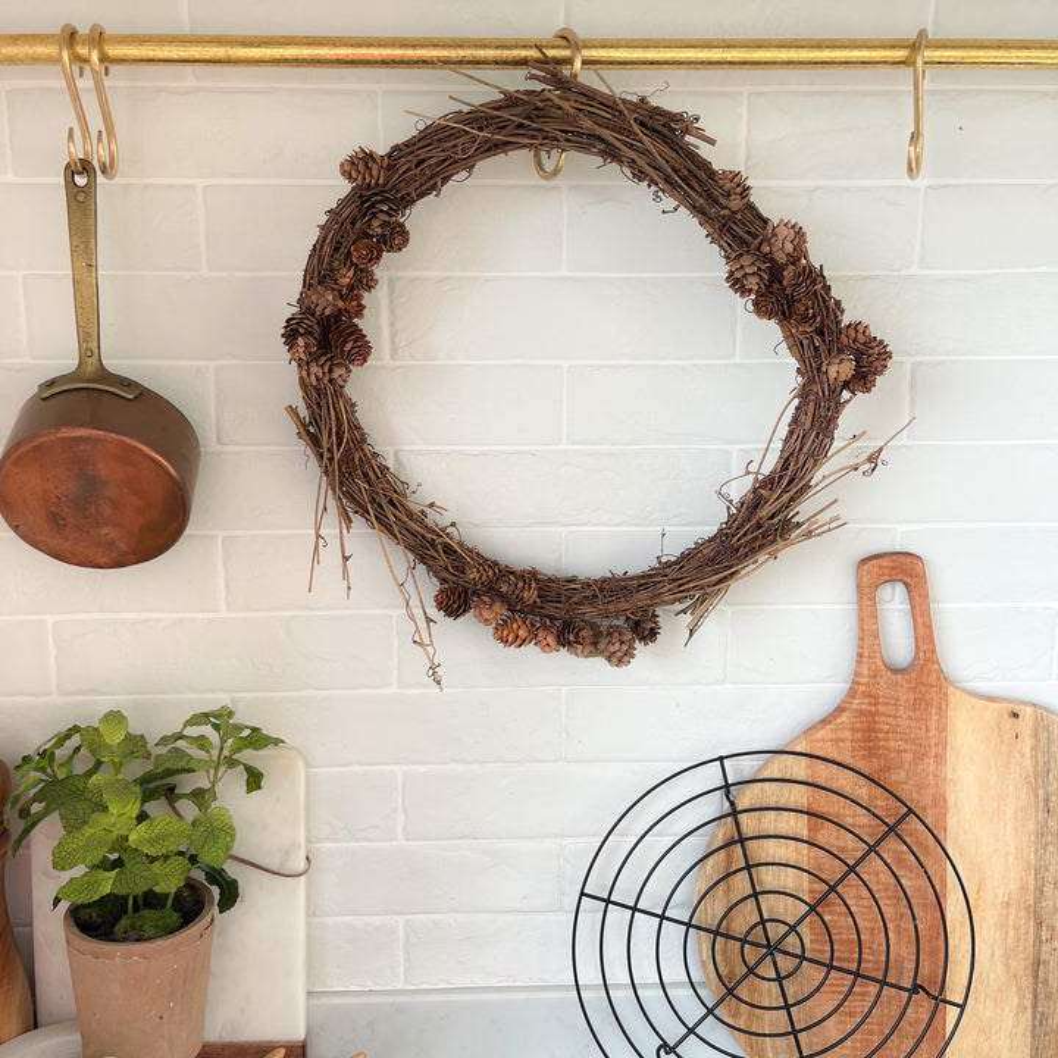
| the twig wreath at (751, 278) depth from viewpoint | 113.2 centimetres |
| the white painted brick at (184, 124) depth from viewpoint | 116.9 centimetres |
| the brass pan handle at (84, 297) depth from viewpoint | 112.6 centimetres |
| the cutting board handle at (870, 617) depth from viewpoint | 124.9 centimetres |
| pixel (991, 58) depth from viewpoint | 113.6 centimetres |
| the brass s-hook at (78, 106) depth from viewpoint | 109.7 centimetres |
